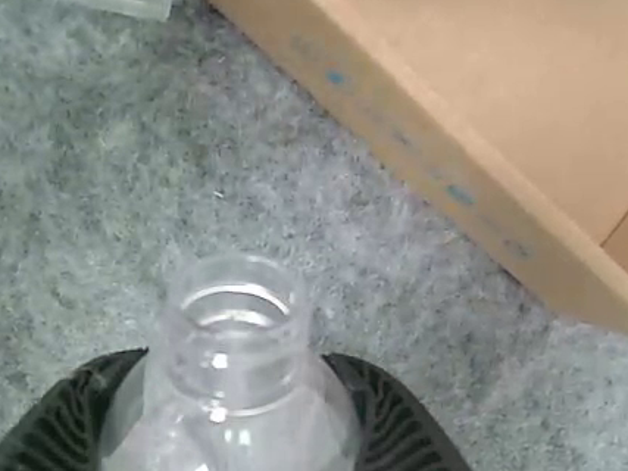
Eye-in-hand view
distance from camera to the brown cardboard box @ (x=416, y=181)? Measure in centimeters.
19.5cm
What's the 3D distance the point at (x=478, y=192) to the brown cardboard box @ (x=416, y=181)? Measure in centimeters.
2.9cm
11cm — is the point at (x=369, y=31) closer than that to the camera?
no
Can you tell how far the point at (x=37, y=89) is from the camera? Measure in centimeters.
17.9cm
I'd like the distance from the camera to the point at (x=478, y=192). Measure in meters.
0.169m
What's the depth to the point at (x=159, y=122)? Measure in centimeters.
18.8cm
